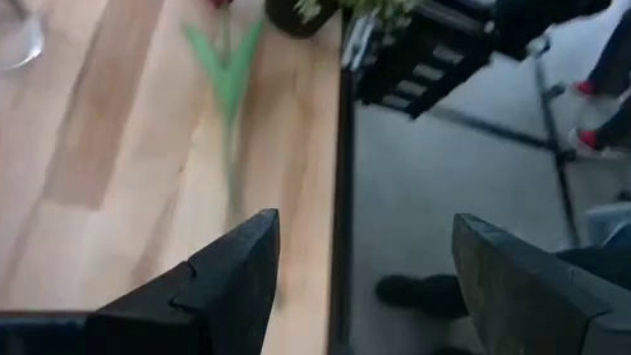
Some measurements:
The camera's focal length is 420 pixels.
Give the depth of pixel (208, 150) relative to the camera.
[a] 35 cm [b] 23 cm
-> [a] 35 cm
What's the z-distance of the rose at (226, 49) from the camera?
[a] 39 cm [b] 86 cm
-> [a] 39 cm
How much more remote from the camera is pixel (395, 322) than pixel (67, 36)?
[a] 46 cm [b] 98 cm
-> [b] 98 cm
please estimate depth for pixel (542, 240)
[a] 249 cm [b] 173 cm [c] 121 cm
-> [b] 173 cm
Which is nearer in depth, pixel (265, 166) or pixel (524, 72)?
[a] pixel (265, 166) [b] pixel (524, 72)
-> [a] pixel (265, 166)
Quick one: depth of pixel (562, 171)?
[a] 197 cm [b] 103 cm [c] 719 cm [d] 376 cm
-> [a] 197 cm
Between pixel (395, 322) and the rose at (226, 49), what's the distance?
[a] 338 cm [b] 197 cm [c] 114 cm
-> [c] 114 cm
